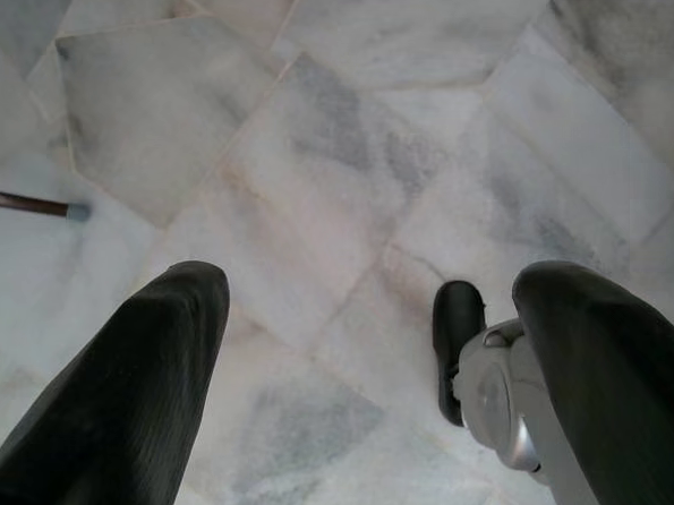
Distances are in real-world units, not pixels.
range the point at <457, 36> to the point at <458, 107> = 10.1 centimeters
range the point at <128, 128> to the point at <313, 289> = 35.6 centimeters
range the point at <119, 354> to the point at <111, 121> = 70.6 centimeters
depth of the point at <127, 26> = 67.5 centimeters
